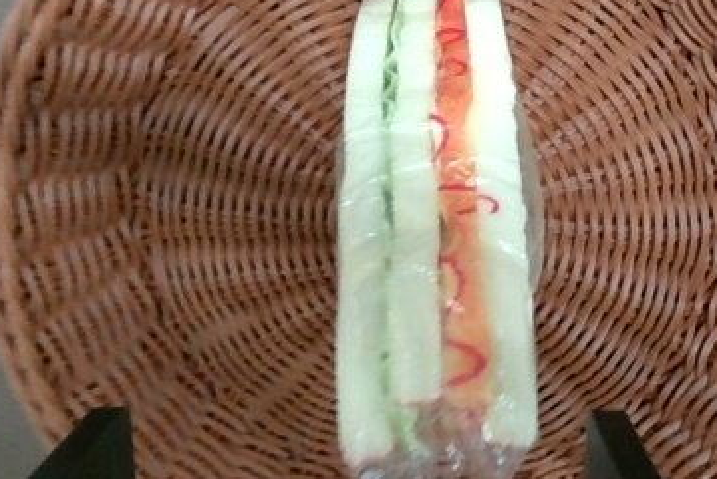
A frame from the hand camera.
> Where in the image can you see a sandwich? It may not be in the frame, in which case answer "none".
(439, 245)
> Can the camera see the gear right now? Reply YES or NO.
NO
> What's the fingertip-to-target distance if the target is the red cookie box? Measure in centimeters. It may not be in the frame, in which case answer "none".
none
